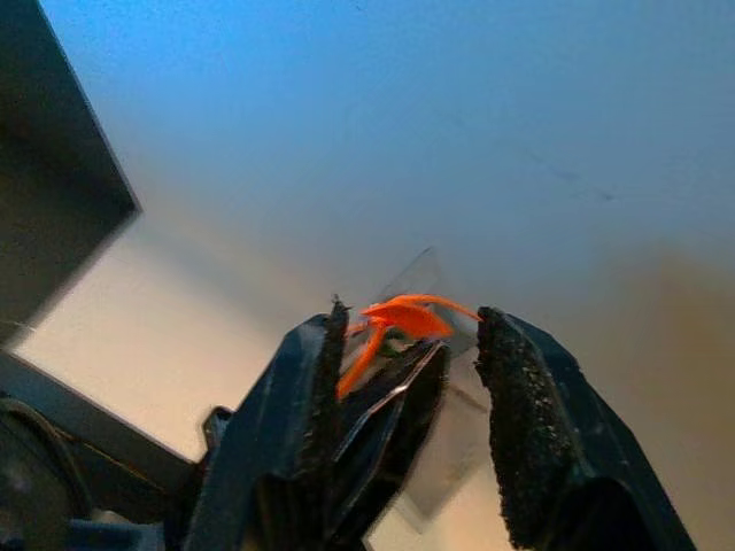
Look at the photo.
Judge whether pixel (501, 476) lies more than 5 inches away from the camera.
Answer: No.
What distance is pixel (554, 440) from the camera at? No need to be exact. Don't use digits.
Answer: Three inches.
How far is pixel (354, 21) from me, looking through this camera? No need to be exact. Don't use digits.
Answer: Seven inches.
